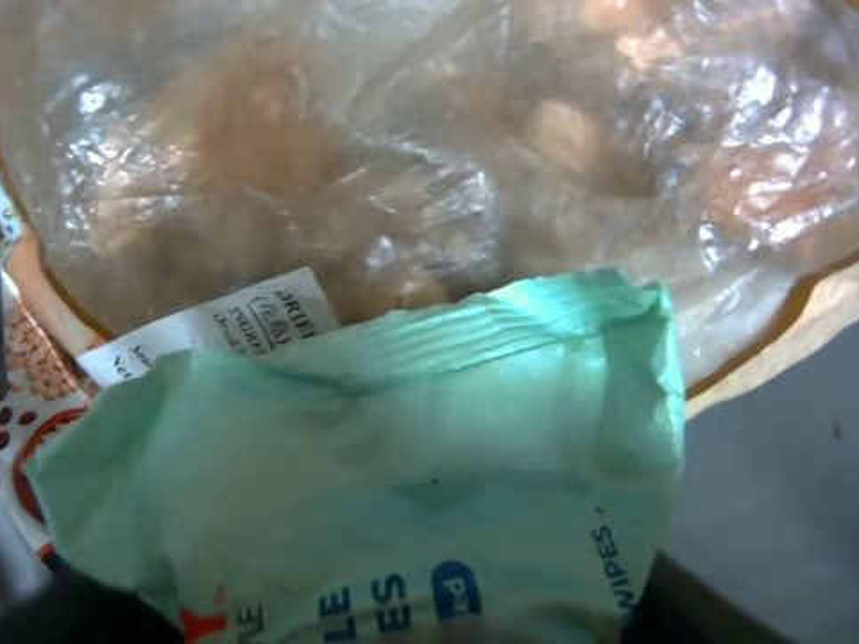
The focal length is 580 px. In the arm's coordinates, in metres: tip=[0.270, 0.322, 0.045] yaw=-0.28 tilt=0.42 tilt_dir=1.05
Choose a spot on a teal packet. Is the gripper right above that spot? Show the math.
Teal packet: at (403, 480)
Spot straight below the gripper: (380, 529)
Offset right in the image: about -0.001 m
Offset up in the image: about 0.016 m
Image right, in the arm's axes = (cos(yaw), sin(yaw)) = (cos(-0.28), sin(-0.28)) = (0.961, -0.276)
Image up, in the arm's axes = (-sin(yaw), cos(yaw)) = (0.276, 0.961)
Move = offset right * image right + offset up * image up = -0.001 * (0.961, -0.276) + 0.016 * (0.276, 0.961) = (0.003, 0.016) m
New position = tip + move = (0.270, 0.322) + (0.003, 0.016) = (0.273, 0.338) m
Length of the move = sqrt(0.003^2 + 0.016^2) = 0.016 m
Lined up (within 0.02 m)? 0.016 < 0.02, so yes
